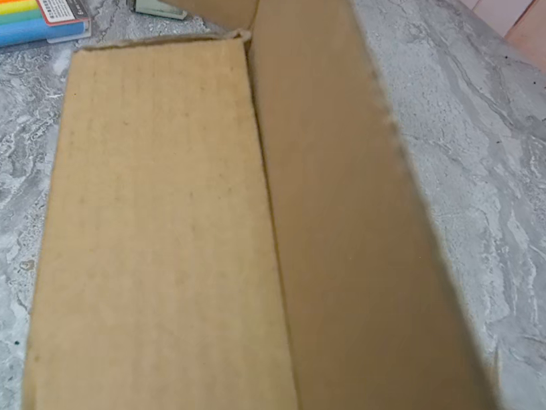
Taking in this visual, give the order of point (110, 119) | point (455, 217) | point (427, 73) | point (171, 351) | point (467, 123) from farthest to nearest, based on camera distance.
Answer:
point (427, 73)
point (467, 123)
point (455, 217)
point (110, 119)
point (171, 351)

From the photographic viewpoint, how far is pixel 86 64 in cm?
11.4

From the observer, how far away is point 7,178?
27.2 cm

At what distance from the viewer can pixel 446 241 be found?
0.36 metres

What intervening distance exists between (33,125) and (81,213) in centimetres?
26.2

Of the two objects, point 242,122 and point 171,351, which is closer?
point 171,351

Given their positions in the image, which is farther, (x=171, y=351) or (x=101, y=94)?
(x=101, y=94)

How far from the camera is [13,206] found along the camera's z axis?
0.26 metres

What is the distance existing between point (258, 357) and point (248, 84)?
0.06 meters

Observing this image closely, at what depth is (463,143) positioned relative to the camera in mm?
432

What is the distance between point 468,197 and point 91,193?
0.35 m

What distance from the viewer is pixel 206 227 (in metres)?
0.09

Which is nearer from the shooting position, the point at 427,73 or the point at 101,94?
the point at 101,94

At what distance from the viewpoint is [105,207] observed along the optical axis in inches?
3.53

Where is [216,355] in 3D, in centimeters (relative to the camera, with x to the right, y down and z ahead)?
(-1.0, 2.4, 7.6)

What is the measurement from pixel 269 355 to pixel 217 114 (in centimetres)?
5.4

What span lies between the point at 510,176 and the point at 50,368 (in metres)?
0.42

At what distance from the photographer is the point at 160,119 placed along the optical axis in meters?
0.10

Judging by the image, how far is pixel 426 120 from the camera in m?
0.44

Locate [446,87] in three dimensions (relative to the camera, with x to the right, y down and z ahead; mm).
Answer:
(154, -102, 476)

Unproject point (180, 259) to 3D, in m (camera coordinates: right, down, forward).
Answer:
(-0.018, 0.010, 0.085)

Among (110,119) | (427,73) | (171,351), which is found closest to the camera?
(171,351)

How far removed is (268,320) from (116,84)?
0.07 m
